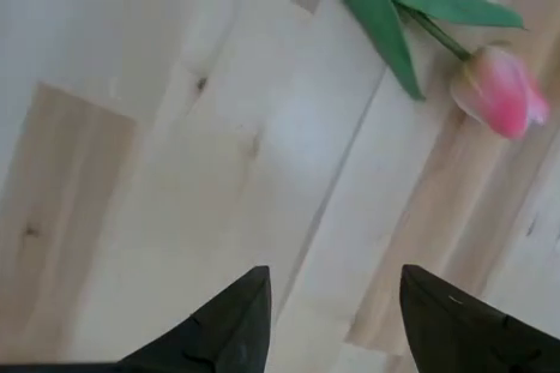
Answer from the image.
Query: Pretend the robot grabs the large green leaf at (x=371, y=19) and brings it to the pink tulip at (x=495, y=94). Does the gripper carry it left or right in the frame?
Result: right
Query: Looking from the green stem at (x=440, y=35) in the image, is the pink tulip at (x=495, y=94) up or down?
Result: down
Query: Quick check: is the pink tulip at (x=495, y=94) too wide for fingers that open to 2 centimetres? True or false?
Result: true
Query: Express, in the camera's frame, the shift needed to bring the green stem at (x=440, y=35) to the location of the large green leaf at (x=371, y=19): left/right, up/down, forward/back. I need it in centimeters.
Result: left by 3.6, up by 0.2, back by 1.1
